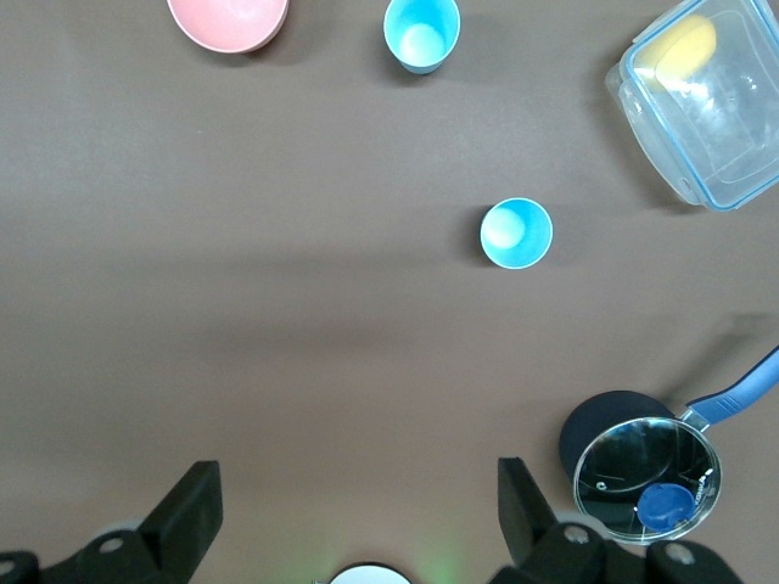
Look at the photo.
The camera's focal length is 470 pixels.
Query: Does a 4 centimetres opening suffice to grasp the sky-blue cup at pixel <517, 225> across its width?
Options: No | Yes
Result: No
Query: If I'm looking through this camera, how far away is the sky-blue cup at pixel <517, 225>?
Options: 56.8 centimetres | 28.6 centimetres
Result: 56.8 centimetres
